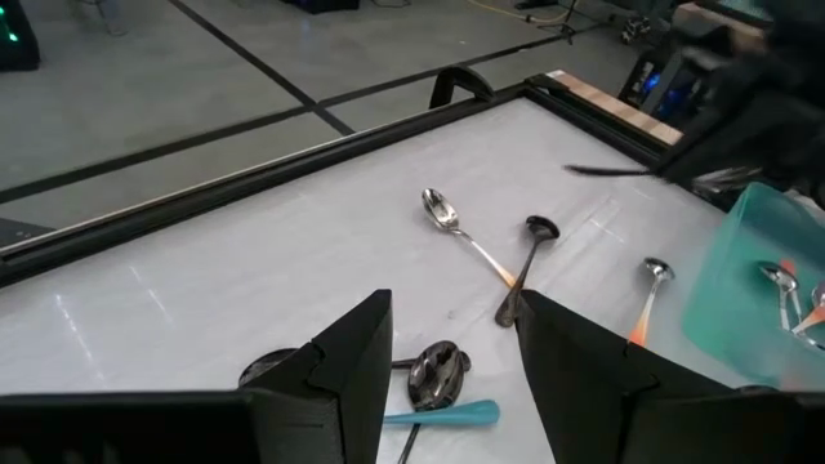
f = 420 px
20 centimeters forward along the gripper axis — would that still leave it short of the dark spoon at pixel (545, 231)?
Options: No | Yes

Yes

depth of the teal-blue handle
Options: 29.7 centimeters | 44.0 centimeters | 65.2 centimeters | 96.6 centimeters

29.7 centimeters

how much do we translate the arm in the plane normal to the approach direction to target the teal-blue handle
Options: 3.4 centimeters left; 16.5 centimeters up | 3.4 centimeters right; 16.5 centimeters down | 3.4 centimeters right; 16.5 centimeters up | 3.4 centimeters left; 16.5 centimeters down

3.4 centimeters right; 16.5 centimeters down

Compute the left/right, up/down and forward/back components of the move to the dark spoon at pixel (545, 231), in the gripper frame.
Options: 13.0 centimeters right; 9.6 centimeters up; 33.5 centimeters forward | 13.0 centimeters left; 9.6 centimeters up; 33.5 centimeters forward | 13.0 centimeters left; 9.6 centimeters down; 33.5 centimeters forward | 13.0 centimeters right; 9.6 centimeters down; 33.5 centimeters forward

13.0 centimeters right; 9.6 centimeters down; 33.5 centimeters forward

